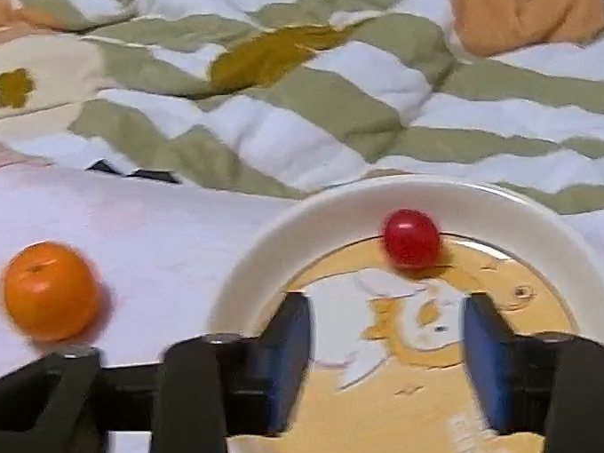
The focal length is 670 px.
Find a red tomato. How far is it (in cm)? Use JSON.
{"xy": [409, 235], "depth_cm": 34.2}
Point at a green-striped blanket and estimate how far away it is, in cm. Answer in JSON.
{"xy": [300, 31], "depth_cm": 88.1}
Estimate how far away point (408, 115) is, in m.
0.766
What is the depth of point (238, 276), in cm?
32.8
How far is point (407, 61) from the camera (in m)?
0.790
